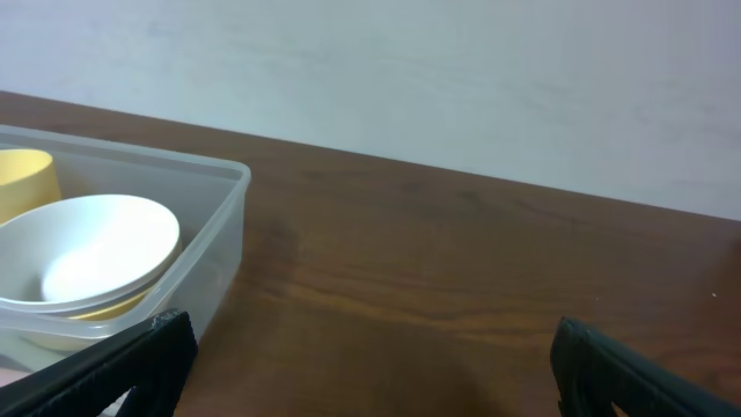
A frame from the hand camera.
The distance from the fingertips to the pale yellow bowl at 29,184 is 31 cm.
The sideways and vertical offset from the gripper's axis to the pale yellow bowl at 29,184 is 25 cm to the left and 3 cm down.
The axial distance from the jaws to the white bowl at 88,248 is 19 cm.
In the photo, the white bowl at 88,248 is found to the left of the gripper.
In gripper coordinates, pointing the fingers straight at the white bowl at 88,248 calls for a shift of 23 cm to the left and 8 cm down.
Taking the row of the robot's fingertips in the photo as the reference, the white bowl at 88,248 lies above it.
